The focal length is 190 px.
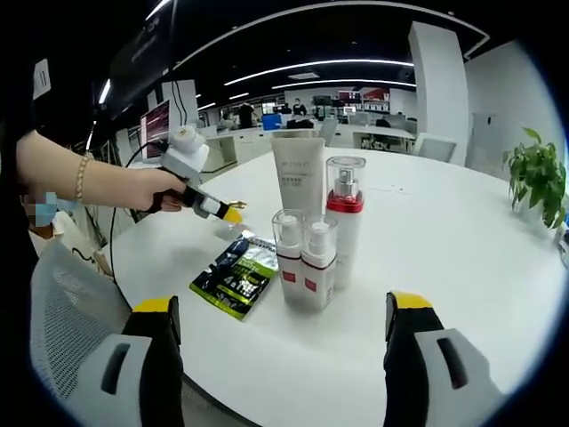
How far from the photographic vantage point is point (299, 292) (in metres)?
0.207

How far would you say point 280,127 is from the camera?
2.723 meters

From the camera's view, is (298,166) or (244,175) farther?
(244,175)

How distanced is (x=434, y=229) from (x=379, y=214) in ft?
0.450

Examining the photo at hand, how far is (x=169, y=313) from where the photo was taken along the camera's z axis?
75 mm

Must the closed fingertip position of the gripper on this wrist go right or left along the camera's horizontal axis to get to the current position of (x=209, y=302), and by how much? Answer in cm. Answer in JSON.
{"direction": "left", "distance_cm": 11.5}

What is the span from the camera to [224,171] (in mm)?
3629

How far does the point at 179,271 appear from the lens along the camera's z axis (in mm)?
294

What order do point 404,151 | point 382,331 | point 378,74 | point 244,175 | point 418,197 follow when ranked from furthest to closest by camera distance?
point 378,74 > point 404,151 > point 244,175 > point 418,197 > point 382,331

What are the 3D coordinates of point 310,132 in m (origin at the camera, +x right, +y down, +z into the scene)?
(0.412, -1.168, 2.472)

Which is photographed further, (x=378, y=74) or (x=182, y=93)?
(x=378, y=74)

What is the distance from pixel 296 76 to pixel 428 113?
434.4 cm

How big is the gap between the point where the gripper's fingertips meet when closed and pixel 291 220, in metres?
0.070

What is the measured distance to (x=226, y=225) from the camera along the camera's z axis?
1.378 feet

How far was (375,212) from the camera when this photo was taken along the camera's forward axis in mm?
395

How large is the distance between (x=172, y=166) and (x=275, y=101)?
20.526 feet

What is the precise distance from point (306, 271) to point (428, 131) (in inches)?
112.84

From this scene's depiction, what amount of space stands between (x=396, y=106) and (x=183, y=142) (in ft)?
21.322

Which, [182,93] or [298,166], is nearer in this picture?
[298,166]

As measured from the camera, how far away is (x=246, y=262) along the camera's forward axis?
0.297 meters

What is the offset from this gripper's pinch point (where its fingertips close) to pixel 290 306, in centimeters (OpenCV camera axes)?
(0.0, 6.4, 9.6)

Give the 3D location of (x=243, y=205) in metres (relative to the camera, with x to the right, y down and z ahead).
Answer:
(-0.103, -0.023, 0.495)

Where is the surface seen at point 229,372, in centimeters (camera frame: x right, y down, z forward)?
(-5.7, 17.3, 14.6)

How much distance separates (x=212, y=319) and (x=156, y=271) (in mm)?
178

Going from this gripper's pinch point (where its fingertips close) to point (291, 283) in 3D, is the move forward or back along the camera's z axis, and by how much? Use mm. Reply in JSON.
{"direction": "forward", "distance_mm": 78}

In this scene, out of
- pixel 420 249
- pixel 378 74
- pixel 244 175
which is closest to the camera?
pixel 420 249

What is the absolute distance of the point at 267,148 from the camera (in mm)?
2715
